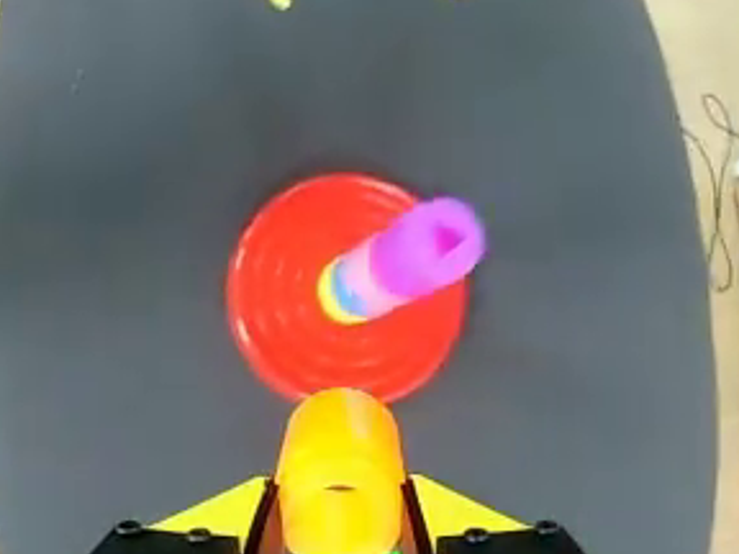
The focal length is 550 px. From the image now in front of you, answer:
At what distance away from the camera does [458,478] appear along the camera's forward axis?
1.337ft

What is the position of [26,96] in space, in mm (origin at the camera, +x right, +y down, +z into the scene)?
(-281, -151, 365)

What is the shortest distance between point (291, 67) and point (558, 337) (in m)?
0.32

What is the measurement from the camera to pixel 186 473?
1.188 ft

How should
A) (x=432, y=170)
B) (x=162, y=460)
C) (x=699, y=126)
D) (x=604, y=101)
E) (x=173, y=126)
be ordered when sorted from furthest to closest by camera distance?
(x=699, y=126) > (x=604, y=101) > (x=432, y=170) > (x=173, y=126) > (x=162, y=460)

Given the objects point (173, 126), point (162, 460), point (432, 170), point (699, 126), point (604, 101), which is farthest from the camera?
point (699, 126)

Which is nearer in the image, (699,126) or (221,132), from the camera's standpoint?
(221,132)

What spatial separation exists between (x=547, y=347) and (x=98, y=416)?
360 mm

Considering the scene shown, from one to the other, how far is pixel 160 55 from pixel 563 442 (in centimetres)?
46.8

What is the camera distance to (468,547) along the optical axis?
7.7 cm

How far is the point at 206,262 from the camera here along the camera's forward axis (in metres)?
0.38

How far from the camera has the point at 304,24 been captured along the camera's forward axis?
42.3 centimetres

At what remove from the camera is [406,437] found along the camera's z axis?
40.2 cm

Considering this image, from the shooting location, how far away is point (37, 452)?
0.34 meters

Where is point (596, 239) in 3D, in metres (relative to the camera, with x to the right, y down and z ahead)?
(0.205, -0.034, 0.460)

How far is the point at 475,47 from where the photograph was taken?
1.496 ft

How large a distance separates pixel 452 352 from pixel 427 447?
77mm

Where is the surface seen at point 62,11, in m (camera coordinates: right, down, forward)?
(-0.267, -0.235, 0.379)

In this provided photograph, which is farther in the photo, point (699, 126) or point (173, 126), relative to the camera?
point (699, 126)

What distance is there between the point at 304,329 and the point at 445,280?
6.98 inches

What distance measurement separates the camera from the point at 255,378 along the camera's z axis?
382mm

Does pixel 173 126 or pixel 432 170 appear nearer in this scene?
pixel 173 126

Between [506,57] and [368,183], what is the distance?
197 millimetres
